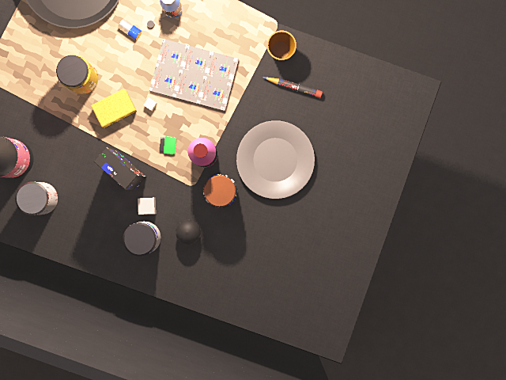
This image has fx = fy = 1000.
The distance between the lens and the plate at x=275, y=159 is 2.31 m.
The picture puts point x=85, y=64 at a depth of 2.18 m.
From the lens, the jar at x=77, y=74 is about 2.17 m away.
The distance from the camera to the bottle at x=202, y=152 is 2.13 m.
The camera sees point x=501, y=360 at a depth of 3.00 m.
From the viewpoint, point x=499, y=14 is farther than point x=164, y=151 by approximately 0.70 m.
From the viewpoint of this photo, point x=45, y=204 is 2.20 m away.
